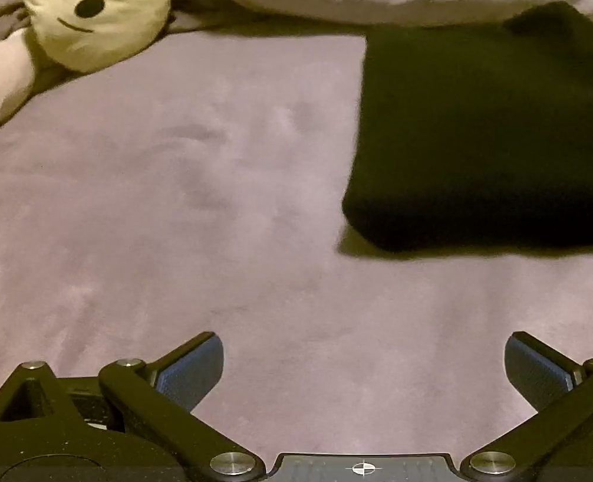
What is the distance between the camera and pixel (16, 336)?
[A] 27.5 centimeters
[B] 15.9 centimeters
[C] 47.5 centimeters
[A] 27.5 centimeters
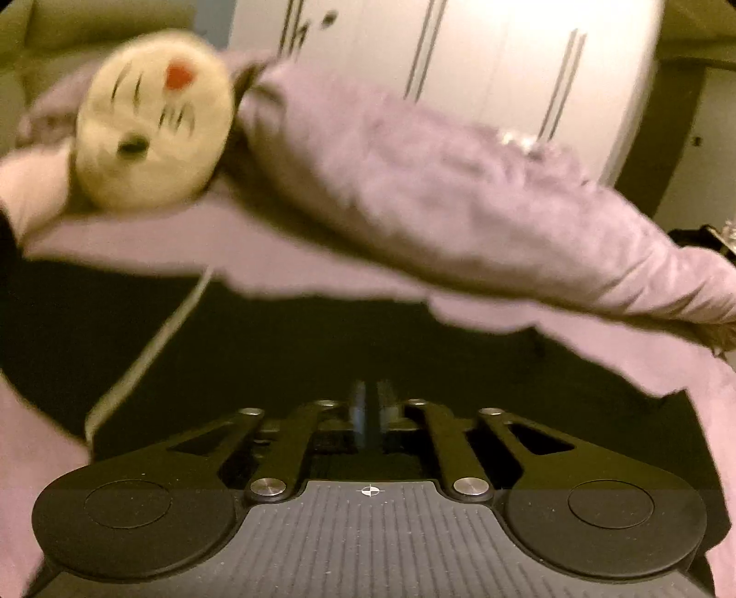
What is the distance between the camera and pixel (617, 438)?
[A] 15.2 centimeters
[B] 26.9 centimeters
[B] 26.9 centimeters
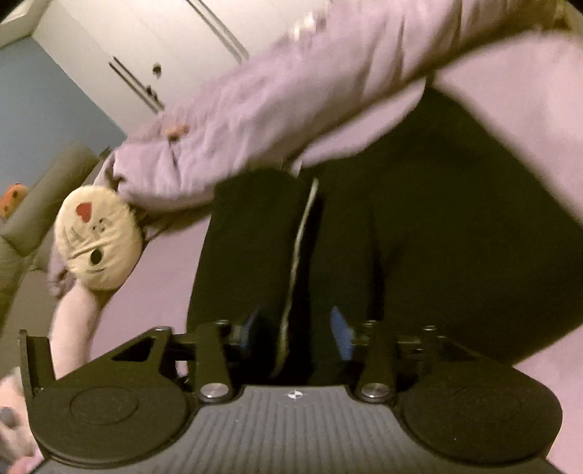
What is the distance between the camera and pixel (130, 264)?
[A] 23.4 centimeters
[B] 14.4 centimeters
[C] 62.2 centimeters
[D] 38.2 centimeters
[C] 62.2 centimeters
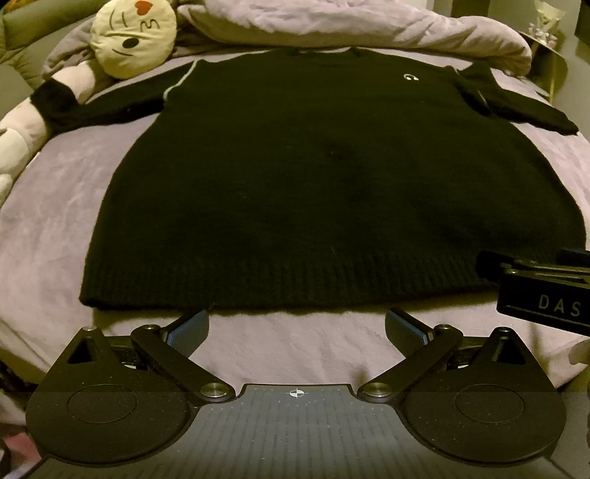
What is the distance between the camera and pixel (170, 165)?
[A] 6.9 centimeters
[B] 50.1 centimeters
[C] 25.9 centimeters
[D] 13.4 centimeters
[C] 25.9 centimeters
